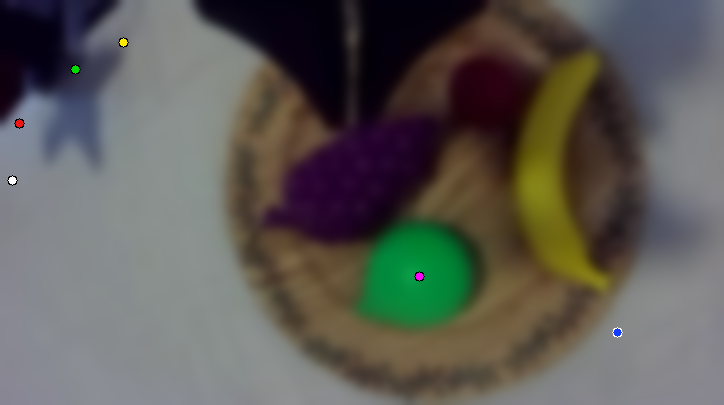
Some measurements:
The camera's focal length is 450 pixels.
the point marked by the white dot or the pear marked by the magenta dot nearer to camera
The pear marked by the magenta dot
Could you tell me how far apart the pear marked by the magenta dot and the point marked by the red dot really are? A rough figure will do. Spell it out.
Five hundred eighty-three millimetres
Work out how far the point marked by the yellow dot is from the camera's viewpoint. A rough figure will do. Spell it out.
Four hundred seventeen millimetres
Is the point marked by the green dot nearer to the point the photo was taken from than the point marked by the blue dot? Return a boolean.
False
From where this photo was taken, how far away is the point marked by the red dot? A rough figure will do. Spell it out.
Four hundred ninety-one millimetres
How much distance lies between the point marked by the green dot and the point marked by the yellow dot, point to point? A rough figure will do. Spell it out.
Ninety-five millimetres
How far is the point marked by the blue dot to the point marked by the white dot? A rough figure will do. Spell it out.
Seven hundred thirty-one millimetres
